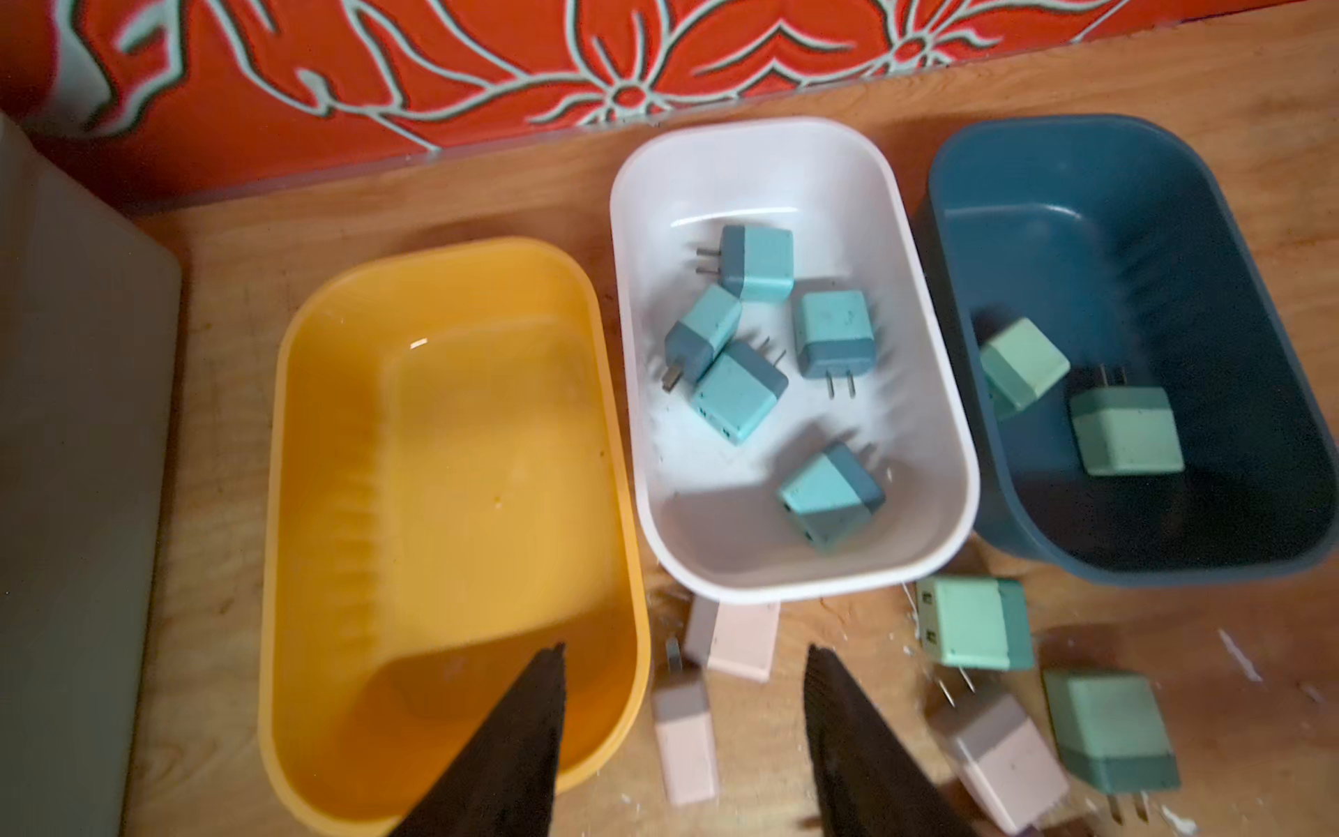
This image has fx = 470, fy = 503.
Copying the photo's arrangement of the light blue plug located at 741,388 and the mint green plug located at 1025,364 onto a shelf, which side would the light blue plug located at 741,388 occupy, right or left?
left
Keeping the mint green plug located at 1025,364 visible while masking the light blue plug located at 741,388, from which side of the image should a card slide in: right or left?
left
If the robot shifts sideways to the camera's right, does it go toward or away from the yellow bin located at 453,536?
away from
